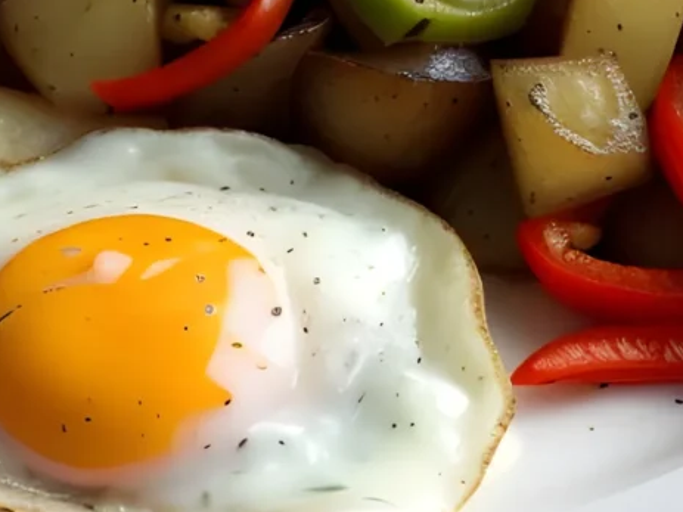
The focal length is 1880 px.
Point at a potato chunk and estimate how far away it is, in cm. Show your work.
Location: (390, 108)
Edges: (292, 112), (489, 102)
Size in pixels = sqrt((489 - 292)^2 + (112 - 102)^2) = 197 px
Actual size: about 3.6 cm
Distance = focal length * actual size / size in pixels = 1880 * 3.6 / 197 = 34.4 cm
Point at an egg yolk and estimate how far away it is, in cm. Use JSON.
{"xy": [105, 338], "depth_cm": 31.3}
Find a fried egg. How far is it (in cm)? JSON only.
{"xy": [177, 347], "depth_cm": 31.3}
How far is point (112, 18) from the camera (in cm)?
35.7
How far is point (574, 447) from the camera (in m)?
0.318
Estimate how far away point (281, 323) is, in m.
0.322
